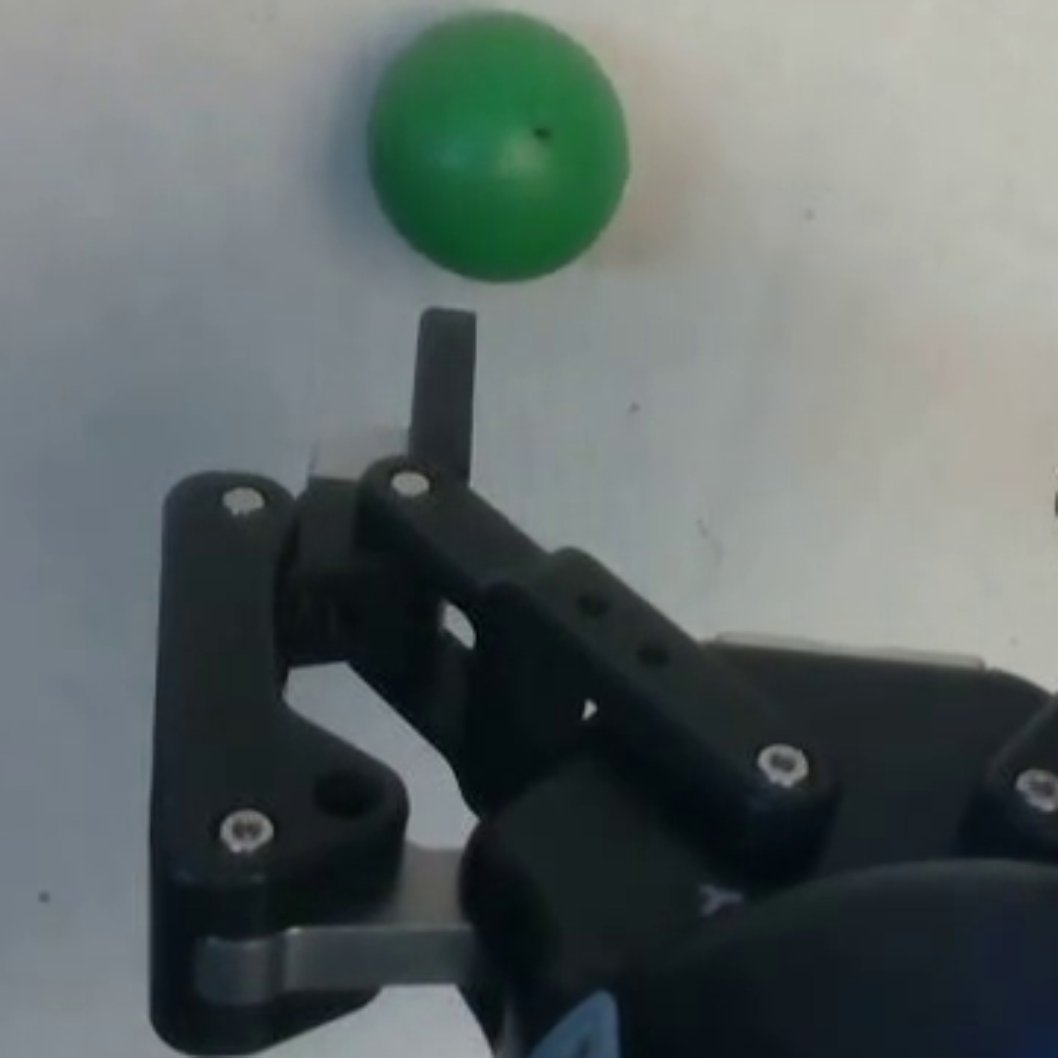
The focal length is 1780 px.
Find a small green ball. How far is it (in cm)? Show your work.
Pixel: (498, 142)
Edge pixels: (499, 13), (499, 280)
Size in the image = 280 - 13 = 267 px
True size ≈ 4.2 cm
Distance from the camera = focal length × true size / size in the image = 1780 × 4.2 / 267 = 28.0 cm
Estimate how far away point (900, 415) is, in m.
0.359
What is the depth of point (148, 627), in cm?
39.6
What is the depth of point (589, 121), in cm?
28.7
